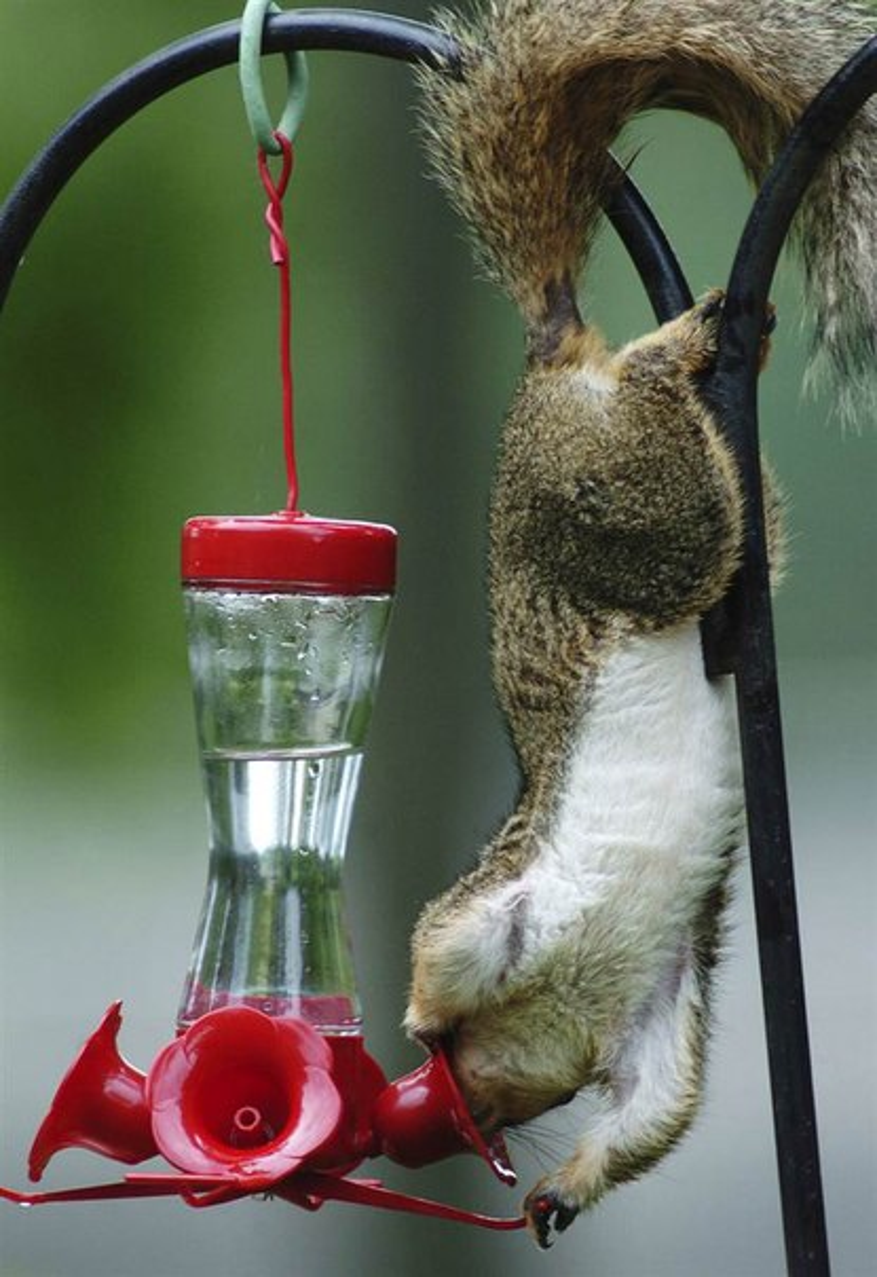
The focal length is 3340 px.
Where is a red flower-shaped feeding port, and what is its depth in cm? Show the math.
Location: (244, 1096)
Edges: (151, 1113), (332, 1081)
Size in pixels = √((332 - 151)² + (1113 - 1081)²) = 184 px
Actual size ≈ 5.7 cm
Distance from the camera = focal length × actual size / size in pixels = 3340 × 5.7 / 184 = 103.5 cm
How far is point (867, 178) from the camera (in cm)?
115.2
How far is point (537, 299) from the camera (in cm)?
117.1
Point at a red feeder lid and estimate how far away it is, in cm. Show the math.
Location: (288, 552)
Edges: (182, 548), (394, 559)
Size in pixels = √((394 - 182)² + (559 - 548)²) = 212 px
Actual size ≈ 6.6 cm
Distance from the camera = focal length × actual size / size in pixels = 3340 × 6.6 / 212 = 104.0 cm
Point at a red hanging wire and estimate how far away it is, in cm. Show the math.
Location: (284, 278)
Edges: (275, 134), (292, 506)
Size in pixels = √((292 - 275)² + (506 - 134)²) = 372 px
Actual size ≈ 11.8 cm
Distance from the camera = focal length × actual size / size in pixels = 3340 × 11.8 / 372 = 105.9 cm
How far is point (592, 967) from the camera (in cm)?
119.5
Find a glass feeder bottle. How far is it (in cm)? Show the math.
Location: (280, 753)
Edges: (271, 1011), (288, 512)
Size in pixels = √((288 - 271)² + (1011 - 512)²) = 499 px
Actual size ≈ 16.7 cm
Distance from the camera = focal length × actual size / size in pixels = 3340 × 16.7 / 499 = 111.8 cm
